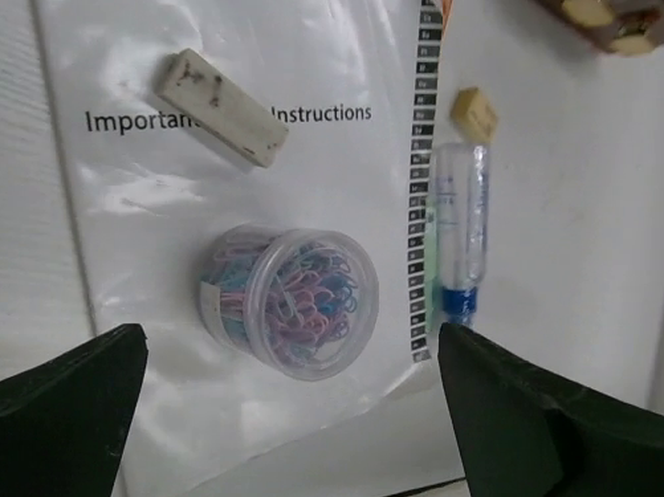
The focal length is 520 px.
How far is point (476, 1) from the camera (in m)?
0.337
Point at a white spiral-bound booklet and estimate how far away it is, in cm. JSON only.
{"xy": [146, 204], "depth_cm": 20.9}
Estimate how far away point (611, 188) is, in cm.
52.0
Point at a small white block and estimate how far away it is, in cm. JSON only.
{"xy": [220, 108], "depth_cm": 21.3}
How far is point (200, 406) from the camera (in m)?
0.239
